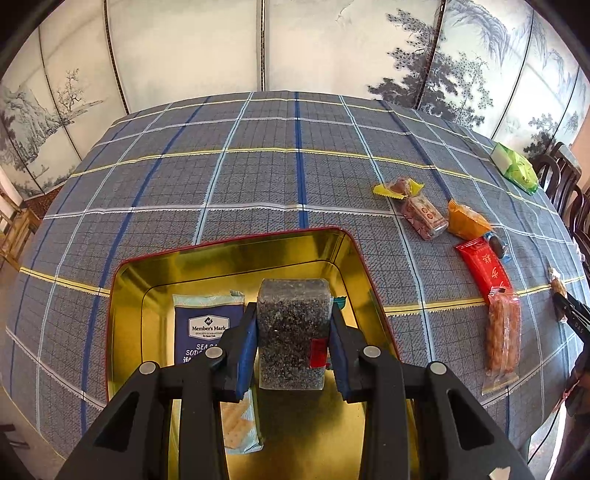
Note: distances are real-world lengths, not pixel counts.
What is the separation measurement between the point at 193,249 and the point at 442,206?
290 millimetres

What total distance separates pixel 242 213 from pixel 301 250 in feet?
0.280

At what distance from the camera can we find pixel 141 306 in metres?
0.151

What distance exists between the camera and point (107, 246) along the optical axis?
7.58 inches

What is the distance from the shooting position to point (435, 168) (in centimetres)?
29.0

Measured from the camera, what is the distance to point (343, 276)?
0.575 ft

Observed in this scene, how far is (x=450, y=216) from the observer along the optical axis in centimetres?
21.0

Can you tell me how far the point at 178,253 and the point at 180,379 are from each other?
0.094 m

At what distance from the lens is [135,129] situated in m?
0.353

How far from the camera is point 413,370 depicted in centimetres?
6.8

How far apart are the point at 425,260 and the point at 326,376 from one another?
14.7 centimetres

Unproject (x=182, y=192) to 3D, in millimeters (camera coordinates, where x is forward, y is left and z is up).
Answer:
(237, 130, 68)

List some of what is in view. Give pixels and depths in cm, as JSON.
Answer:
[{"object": "gold tray", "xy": [236, 251], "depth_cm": 15.5}, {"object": "cracker packet", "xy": [207, 325], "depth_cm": 14.2}, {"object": "counter", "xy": [258, 174], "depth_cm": 25.6}, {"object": "dark seed block", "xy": [291, 332], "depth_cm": 10.6}]

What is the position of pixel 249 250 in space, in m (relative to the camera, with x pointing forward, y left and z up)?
(0.158, 0.031, 0.000)

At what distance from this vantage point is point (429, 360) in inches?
5.85

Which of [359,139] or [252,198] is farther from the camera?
[359,139]

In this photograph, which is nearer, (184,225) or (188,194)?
(184,225)

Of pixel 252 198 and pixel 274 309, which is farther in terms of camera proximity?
pixel 252 198
